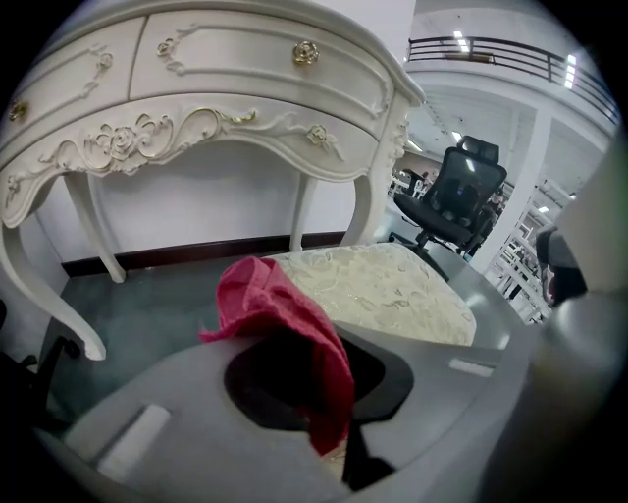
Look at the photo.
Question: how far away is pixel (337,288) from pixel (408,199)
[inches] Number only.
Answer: 40.5

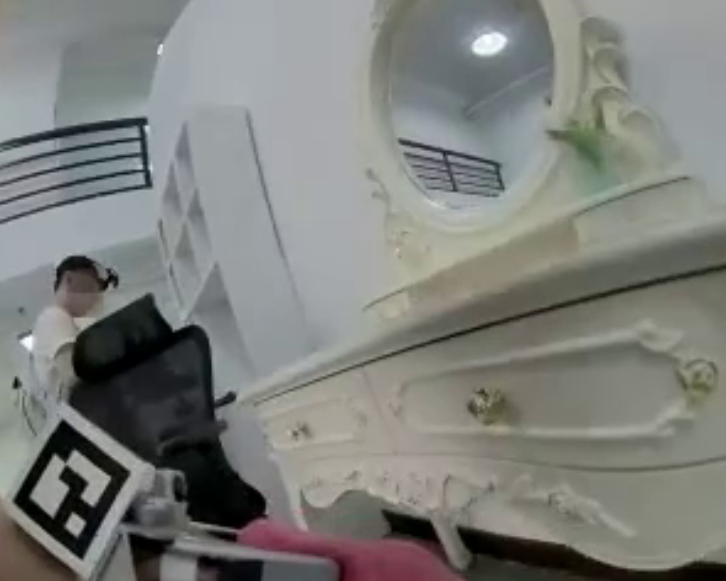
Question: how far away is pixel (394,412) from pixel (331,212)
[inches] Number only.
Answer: 38.1

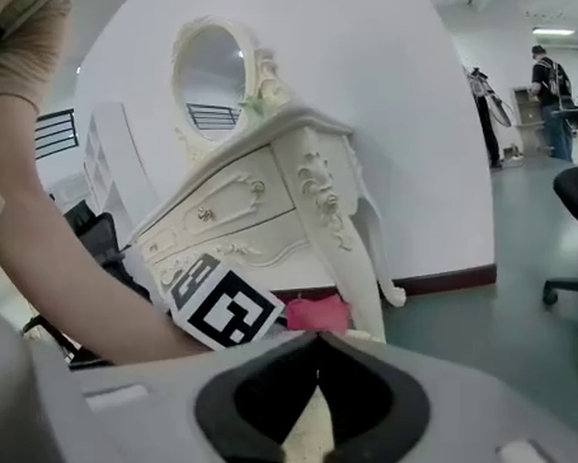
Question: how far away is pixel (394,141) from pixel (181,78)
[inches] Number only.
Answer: 44.4

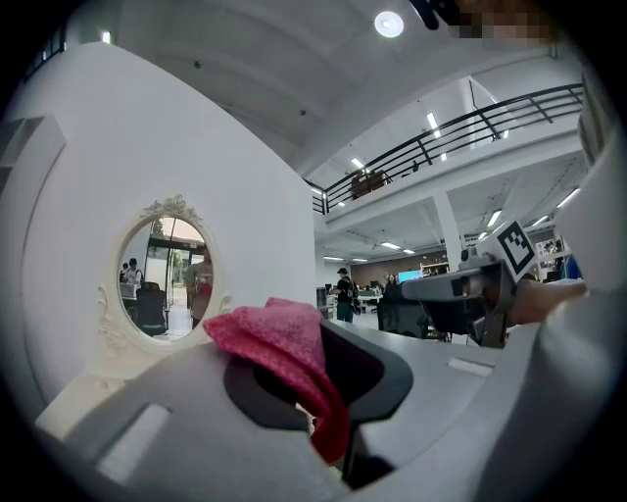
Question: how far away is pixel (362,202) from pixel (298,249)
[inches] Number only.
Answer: 93.4

